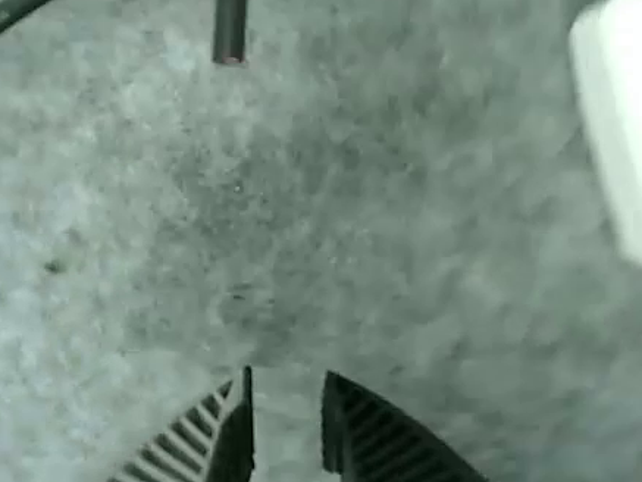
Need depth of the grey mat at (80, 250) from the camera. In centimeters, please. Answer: Around 13.2 centimeters.
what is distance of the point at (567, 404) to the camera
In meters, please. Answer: It's about 0.135 meters away.
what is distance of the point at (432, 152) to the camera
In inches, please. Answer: Roughly 5.2 inches from the viewpoint.
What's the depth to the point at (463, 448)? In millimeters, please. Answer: I'd estimate 135 millimeters.
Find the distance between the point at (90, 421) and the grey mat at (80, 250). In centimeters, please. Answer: About 3.5 centimeters, straight-line.
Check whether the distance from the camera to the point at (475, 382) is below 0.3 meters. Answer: Yes
